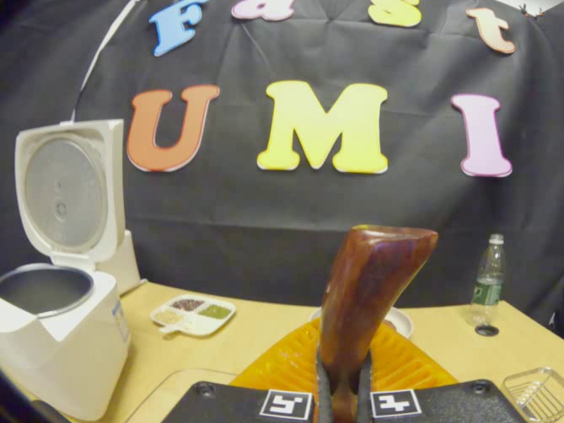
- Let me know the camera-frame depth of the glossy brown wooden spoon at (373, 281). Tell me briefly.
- Its depth is about 2.9 inches.
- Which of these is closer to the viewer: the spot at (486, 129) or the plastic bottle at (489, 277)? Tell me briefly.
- The plastic bottle at (489, 277) is closer to the camera.
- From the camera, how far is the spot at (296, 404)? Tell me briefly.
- Somewhere near 2.5 inches.
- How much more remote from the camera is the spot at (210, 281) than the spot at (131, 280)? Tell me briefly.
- I'd say 4.9 inches.
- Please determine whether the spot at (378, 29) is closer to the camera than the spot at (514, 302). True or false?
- False
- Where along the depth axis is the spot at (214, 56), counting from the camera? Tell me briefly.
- 28.5 inches or so.
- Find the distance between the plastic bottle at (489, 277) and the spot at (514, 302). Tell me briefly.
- It comes to 16.8 inches.
